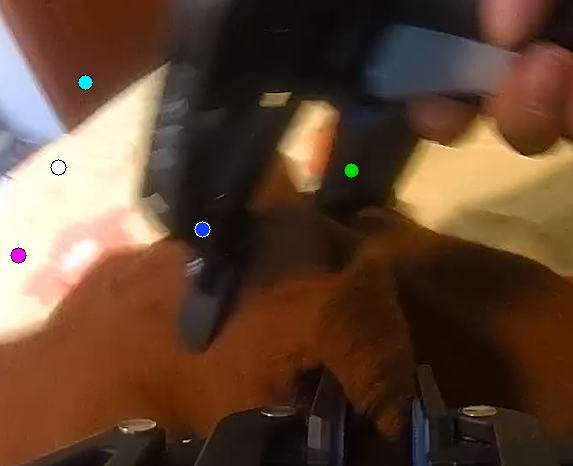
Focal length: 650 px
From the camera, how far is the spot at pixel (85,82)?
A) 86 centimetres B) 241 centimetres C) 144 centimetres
B
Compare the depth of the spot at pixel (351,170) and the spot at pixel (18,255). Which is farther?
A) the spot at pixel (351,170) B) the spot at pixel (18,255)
B
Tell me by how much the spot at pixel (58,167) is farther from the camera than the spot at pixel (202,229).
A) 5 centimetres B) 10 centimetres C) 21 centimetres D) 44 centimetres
D
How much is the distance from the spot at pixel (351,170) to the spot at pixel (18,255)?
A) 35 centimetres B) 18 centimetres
A
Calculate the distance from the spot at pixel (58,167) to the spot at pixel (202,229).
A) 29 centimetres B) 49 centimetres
B
